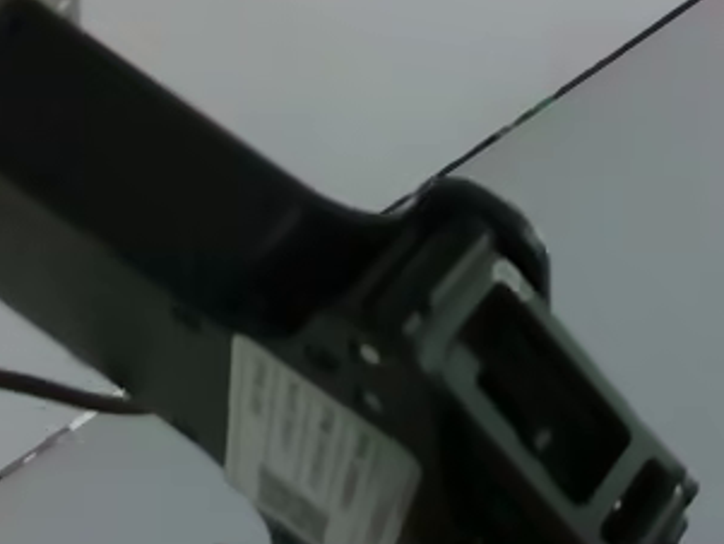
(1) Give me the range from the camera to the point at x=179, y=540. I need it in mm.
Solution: ~678 millimeters
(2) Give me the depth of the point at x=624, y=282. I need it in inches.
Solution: ~28.5 inches
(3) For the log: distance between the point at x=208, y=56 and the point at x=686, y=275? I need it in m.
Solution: ~0.261 meters
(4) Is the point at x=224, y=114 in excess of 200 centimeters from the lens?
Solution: no
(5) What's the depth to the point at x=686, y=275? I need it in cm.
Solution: ~71.3 centimeters
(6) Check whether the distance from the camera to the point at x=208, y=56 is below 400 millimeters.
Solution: no
